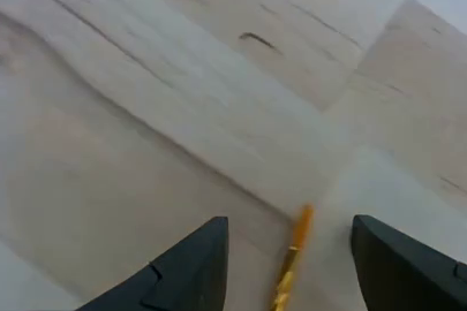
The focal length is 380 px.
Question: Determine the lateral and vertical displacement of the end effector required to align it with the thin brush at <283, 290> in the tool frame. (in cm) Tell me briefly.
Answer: Move 0.5 cm left and 1.6 cm down.

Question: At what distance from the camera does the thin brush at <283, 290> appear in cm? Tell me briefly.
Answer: 11.1 cm.

